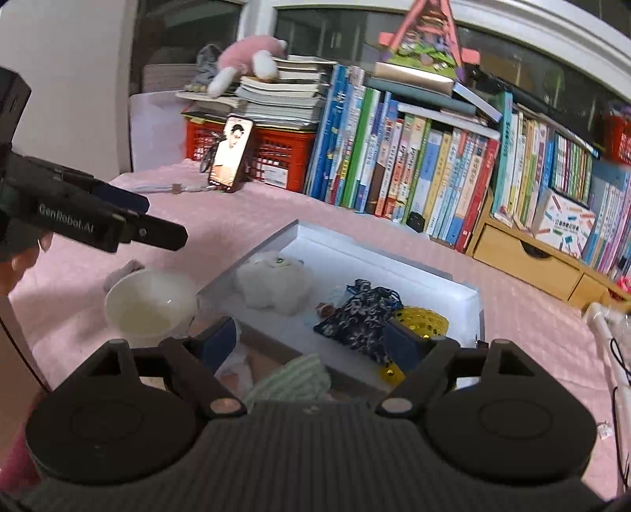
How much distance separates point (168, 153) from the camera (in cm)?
68.5

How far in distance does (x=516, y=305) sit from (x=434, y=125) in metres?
0.361

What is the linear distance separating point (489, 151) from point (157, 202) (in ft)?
2.039

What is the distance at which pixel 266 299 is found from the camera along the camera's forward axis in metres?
0.314

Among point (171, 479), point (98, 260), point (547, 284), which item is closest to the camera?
point (171, 479)

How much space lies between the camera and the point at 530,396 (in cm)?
4.9

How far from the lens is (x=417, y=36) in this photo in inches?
18.35

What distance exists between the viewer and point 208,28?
2.007 feet

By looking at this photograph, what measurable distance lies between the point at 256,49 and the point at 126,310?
607 millimetres

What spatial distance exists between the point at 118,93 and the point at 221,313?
1.907ft

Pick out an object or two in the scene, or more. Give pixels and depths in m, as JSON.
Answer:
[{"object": "green striped cloth", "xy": [292, 380], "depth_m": 0.177}]

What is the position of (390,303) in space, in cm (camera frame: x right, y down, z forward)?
(8.2, 5.6, 29.7)

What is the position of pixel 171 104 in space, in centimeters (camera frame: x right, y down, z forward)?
(-36.2, -37.7, 62.6)

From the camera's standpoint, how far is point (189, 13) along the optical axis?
53.1cm

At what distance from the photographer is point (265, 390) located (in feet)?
0.563

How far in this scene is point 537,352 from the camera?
0.303 metres

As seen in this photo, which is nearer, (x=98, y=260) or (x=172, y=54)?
(x=98, y=260)

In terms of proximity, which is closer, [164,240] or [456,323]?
[164,240]
